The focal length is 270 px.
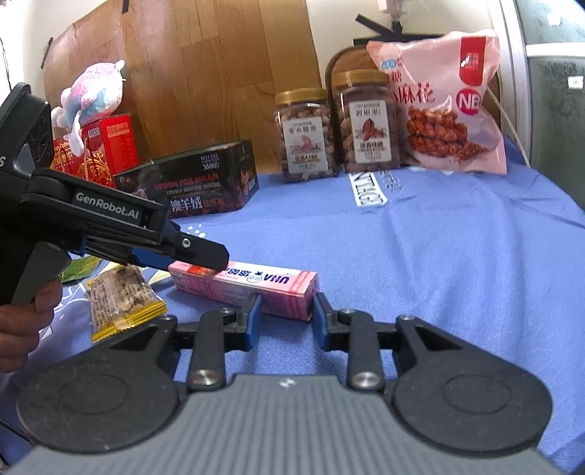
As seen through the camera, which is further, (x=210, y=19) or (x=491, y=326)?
(x=210, y=19)

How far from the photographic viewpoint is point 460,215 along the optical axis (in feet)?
0.739

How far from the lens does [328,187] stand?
371mm

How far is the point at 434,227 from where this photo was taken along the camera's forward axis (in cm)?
21.7

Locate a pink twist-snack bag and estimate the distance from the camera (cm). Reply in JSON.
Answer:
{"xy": [445, 109], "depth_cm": 31.9}

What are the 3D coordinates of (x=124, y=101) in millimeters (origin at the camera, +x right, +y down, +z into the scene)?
(-374, -309, 501)

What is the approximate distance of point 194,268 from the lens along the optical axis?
7.20 inches

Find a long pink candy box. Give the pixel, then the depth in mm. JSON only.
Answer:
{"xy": [255, 281], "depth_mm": 149}

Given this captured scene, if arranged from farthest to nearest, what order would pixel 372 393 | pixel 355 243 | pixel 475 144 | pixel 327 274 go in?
pixel 475 144 → pixel 355 243 → pixel 327 274 → pixel 372 393

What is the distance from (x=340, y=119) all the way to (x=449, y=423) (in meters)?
0.425

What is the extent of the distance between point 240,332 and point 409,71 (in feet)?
1.424

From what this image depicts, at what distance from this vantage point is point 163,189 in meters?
0.353

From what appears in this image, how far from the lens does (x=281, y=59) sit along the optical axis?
1.445ft

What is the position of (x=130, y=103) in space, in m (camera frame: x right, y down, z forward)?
(-0.354, -0.301, 0.503)

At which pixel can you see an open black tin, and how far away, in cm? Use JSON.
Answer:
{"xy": [189, 179], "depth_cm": 34.2}

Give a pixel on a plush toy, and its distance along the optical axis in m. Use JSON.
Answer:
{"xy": [91, 91], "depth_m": 0.376}

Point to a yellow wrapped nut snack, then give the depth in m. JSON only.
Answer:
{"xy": [120, 295], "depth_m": 0.185}

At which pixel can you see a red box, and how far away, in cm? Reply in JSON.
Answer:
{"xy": [106, 150], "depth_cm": 43.4}

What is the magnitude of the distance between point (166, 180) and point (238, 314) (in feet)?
0.999

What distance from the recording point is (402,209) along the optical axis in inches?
10.05

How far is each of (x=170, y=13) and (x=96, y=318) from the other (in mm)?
583

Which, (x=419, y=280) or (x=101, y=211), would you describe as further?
(x=419, y=280)

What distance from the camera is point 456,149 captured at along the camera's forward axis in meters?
0.339
